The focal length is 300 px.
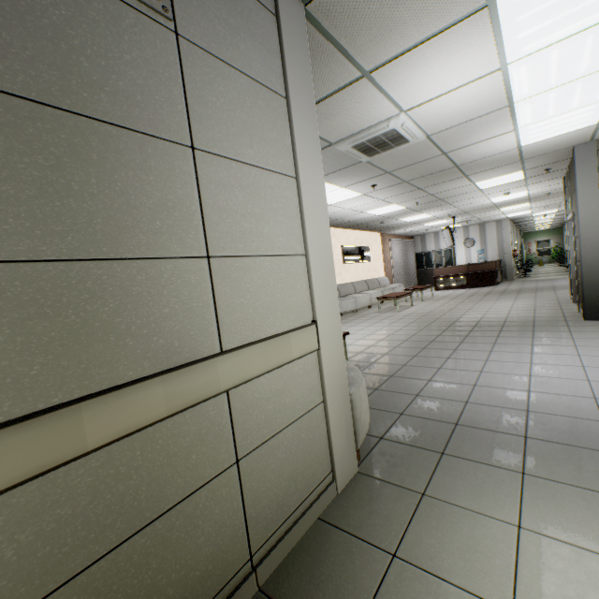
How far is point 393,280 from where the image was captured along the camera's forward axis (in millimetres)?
16094

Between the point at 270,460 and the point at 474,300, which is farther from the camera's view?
the point at 474,300

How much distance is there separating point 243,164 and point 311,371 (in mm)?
1270

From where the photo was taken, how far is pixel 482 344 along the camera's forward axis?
16.5ft

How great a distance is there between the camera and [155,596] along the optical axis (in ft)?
3.64

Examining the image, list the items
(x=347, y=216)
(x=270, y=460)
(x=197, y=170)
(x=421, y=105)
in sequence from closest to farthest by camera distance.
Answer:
(x=197, y=170)
(x=270, y=460)
(x=421, y=105)
(x=347, y=216)

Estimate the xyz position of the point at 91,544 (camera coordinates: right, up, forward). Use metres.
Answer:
(-0.67, -0.79, 0.97)

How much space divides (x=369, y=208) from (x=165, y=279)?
8449 millimetres

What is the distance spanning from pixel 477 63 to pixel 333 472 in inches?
149

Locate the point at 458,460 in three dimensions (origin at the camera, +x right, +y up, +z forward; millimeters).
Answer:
(1168, -1189, 2205)

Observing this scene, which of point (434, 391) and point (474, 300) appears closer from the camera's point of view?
point (434, 391)

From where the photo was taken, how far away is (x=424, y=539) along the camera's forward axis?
1.61 meters

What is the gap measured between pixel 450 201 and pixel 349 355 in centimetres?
683

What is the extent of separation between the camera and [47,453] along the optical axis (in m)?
0.85

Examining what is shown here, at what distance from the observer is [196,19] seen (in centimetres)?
139

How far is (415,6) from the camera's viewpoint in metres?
2.13

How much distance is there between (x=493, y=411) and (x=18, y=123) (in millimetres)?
3674

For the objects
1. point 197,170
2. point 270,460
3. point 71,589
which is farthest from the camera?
point 270,460

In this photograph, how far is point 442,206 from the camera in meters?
9.97

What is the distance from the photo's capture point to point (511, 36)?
2543 mm

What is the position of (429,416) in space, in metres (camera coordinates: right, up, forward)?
(1.25, -1.13, 2.89)

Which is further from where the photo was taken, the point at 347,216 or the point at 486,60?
the point at 347,216

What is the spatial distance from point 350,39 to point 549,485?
11.3 ft
